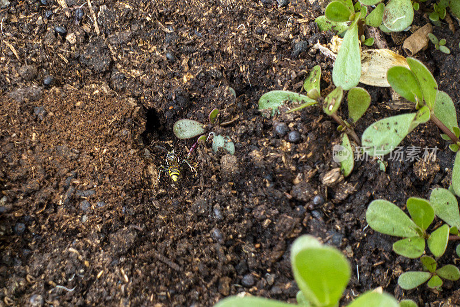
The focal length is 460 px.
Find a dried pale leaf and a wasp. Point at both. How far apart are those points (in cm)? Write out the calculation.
Dried pale leaf: at (379, 65), depth ≈ 19.0 cm
Wasp: at (173, 166), depth ≈ 19.8 cm
Difference across the image ≈ 9.4 cm
Depth difference = 19.8 − 19.0 = 0.8 cm
Distance = √(difference across the image² + depth difference²) = √(9.4² + 0.8²) = 9.4 cm
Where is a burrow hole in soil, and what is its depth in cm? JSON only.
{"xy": [154, 128], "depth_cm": 21.3}
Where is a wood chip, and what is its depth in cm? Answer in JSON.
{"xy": [417, 40], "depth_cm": 19.7}
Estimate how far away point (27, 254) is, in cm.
16.3
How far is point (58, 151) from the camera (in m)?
0.18
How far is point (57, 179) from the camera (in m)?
0.18
